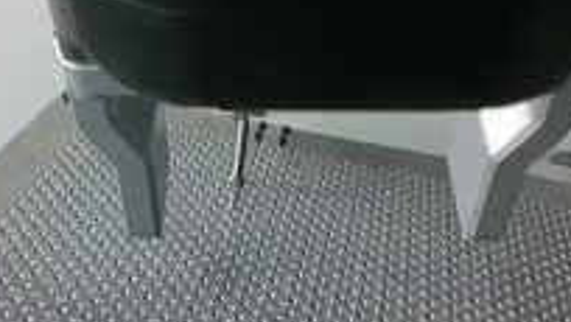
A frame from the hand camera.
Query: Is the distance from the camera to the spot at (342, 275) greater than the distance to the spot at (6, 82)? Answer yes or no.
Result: no
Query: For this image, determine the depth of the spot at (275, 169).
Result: 95.0 cm
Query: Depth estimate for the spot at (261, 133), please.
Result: 102.5 cm
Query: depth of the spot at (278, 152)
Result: 98.3 cm
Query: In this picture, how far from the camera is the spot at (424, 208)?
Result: 91.9 cm
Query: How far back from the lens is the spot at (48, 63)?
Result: 156.5 cm
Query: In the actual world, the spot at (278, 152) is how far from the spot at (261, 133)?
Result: 5.3 cm
